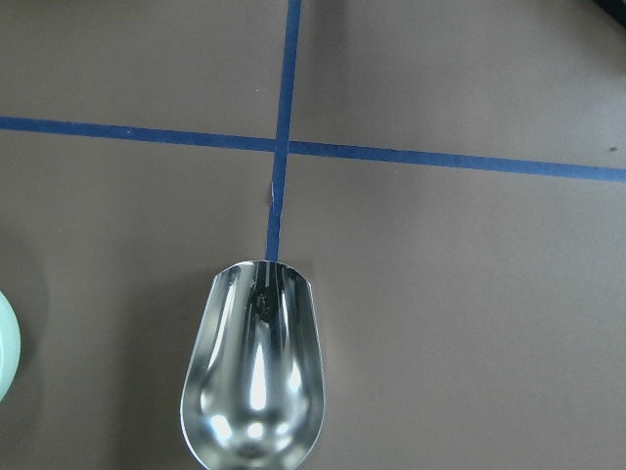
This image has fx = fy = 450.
1. How far is the empty scoop at [252, 381] away from point [337, 444] (cm)? No need to be exact. Number only.
9
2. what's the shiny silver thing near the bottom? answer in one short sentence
it's a metal scoop.
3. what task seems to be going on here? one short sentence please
it looks like something to do with scooping, but nothing is being scooped right now.
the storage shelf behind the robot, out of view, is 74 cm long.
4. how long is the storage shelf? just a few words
74 cm
5. depth from camera for the empty scoop at [252, 381]
(Unit: cm) No need to be exact. Number only.
32
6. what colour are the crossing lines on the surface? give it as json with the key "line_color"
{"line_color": "blue"}
